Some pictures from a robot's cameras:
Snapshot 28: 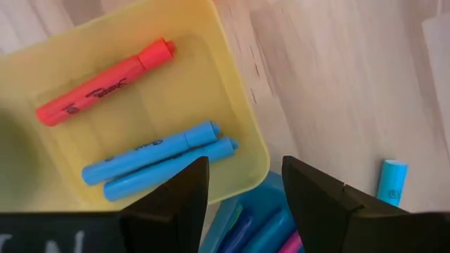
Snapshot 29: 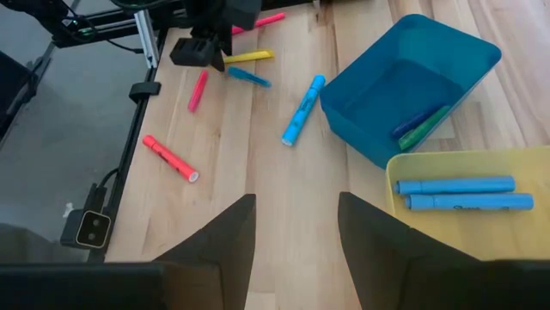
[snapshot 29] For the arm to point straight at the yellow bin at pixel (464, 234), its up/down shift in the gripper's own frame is 128 millimetres down.
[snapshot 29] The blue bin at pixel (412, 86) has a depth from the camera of 395 millimetres.
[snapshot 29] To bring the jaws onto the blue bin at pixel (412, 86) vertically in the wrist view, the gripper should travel 11 millimetres up.
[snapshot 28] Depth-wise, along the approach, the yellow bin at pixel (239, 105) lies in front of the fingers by 100 millimetres.
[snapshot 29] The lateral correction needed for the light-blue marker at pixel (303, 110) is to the right.
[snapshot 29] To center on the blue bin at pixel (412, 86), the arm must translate right.
